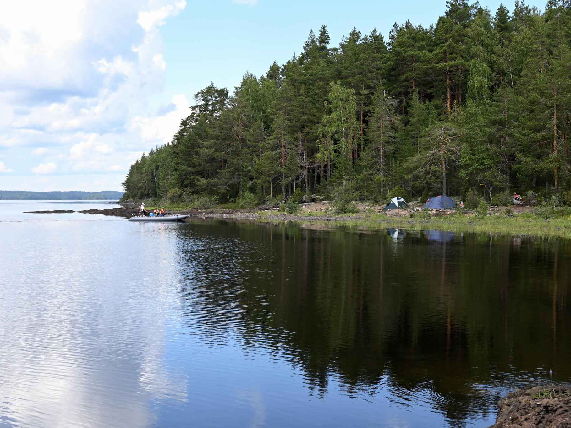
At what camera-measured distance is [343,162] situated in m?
67.1

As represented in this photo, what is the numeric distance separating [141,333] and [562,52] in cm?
5055

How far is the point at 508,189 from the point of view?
51170mm

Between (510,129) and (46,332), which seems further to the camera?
(510,129)

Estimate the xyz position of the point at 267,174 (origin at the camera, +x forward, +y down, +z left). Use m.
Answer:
(79.07, -7.01, 3.11)

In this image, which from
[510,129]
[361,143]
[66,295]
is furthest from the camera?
[361,143]

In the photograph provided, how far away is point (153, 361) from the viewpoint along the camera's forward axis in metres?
10.4

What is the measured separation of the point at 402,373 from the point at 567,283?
12865 mm

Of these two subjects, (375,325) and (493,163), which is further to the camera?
(493,163)

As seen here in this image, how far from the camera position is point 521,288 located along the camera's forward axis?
18054 millimetres

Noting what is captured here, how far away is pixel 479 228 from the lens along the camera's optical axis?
41.6m

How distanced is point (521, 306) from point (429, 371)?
7.32m

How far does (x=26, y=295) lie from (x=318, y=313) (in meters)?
11.7

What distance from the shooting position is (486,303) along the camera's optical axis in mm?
15775

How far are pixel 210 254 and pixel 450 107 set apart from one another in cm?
5196

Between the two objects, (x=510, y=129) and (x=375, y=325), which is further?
(x=510, y=129)

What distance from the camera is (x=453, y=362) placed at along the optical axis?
33.3 feet

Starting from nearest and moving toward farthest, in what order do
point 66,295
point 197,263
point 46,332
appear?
point 46,332 < point 66,295 < point 197,263

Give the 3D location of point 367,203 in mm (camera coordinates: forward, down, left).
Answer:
(65929, -1465, -11918)

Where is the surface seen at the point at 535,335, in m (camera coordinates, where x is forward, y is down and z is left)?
(12.08, 3.22, -6.59)

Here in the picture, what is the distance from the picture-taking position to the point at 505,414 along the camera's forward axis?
6962mm

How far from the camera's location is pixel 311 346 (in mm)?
11313

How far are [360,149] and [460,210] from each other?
2744 cm
